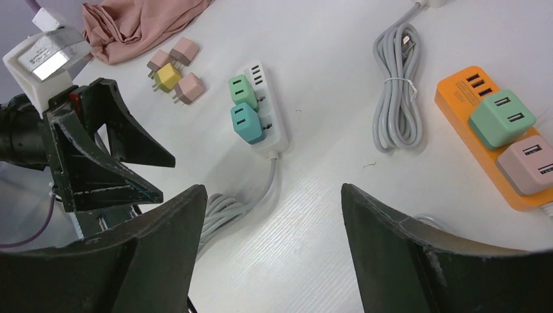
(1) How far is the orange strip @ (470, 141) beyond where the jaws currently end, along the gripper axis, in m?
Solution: 0.123
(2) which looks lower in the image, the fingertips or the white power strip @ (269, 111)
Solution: The fingertips.
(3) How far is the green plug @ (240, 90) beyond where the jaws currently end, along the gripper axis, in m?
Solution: 0.235
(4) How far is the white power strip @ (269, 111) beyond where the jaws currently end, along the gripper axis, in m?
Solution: 0.232
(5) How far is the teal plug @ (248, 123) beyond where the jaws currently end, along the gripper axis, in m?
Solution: 0.179
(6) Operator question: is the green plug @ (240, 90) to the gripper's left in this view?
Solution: Yes.
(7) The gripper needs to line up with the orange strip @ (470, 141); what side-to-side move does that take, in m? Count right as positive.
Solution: 0.213
